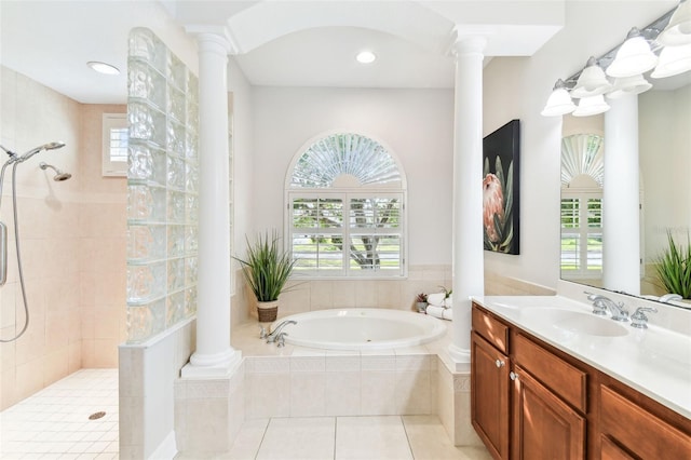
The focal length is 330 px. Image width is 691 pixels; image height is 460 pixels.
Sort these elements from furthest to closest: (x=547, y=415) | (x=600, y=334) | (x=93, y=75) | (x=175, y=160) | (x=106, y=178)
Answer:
(x=106, y=178) > (x=93, y=75) > (x=175, y=160) > (x=600, y=334) > (x=547, y=415)

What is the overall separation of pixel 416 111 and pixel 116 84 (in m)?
2.66

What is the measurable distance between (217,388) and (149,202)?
110cm

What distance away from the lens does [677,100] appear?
132 centimetres

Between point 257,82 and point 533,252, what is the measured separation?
2.88 metres

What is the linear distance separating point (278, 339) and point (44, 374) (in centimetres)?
191

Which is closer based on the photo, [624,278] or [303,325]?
[624,278]

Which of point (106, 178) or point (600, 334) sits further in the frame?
point (106, 178)

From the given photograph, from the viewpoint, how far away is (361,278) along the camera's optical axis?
132 inches

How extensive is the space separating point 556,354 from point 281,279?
223cm

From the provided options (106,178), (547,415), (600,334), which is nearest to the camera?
(547,415)

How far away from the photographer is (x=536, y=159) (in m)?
2.24

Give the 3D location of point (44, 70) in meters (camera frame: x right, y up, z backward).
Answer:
(-2.14, 1.13, -2.35)

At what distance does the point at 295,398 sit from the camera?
7.18 feet

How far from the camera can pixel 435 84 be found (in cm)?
331

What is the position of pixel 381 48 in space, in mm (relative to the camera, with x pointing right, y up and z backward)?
(290, 1458, -2643)

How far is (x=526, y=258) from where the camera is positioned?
7.74 feet

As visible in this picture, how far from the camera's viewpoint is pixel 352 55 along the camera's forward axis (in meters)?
2.76

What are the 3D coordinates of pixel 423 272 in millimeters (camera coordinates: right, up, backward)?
(806, -439, -3395)

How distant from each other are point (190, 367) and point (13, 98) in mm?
2274

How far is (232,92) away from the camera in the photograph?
2.76 m

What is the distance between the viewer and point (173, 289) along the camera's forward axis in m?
1.93

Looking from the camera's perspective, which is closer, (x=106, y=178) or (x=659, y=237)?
(x=659, y=237)
